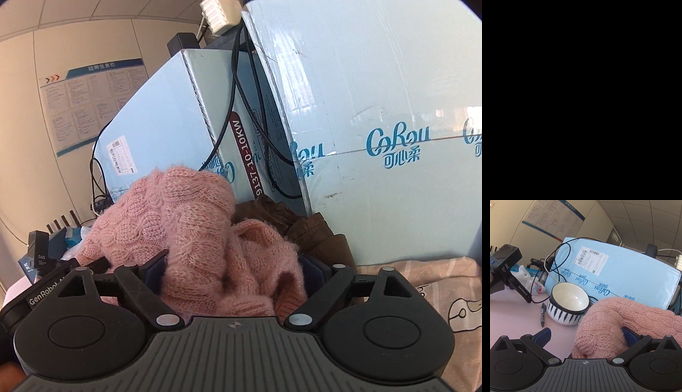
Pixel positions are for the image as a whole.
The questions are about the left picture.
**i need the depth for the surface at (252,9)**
Approx. 5.2 inches

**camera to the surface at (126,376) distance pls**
Approx. 1.3 inches

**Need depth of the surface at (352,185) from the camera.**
Approx. 6.4 inches

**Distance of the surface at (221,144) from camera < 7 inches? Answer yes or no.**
No

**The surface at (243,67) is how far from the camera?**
Approx. 9.1 inches

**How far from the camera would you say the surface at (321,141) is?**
Approx. 6.3 inches

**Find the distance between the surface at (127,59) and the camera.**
Approx. 73.1 inches

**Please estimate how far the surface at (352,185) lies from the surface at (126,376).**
Approx. 7.2 inches

